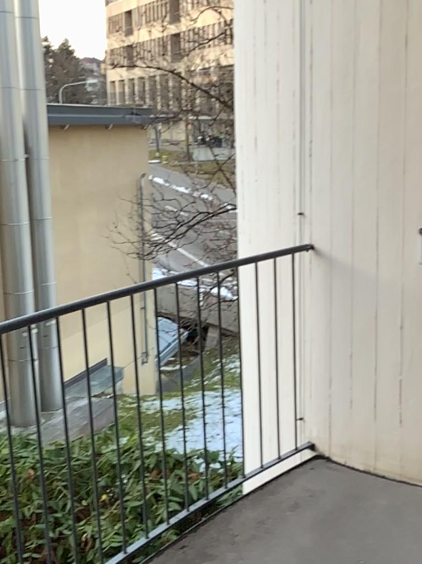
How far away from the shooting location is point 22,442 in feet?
9.24

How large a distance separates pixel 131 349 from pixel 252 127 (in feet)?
4.86

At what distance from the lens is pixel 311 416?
4212mm

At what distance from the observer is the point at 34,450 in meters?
2.85

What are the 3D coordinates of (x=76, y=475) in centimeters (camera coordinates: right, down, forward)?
(-45, 65, 304)

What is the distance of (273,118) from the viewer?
4120 mm

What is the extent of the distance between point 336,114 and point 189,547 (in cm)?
189

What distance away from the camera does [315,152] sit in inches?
156

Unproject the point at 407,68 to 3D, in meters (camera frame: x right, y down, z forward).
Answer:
(0.80, -0.87, 3.59)

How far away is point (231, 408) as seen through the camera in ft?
12.4

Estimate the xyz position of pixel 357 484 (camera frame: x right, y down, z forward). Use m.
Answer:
(0.65, 0.89, 3.89)

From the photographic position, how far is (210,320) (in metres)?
3.66

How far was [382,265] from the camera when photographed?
12.5 ft

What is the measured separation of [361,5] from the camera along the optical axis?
3.67 metres
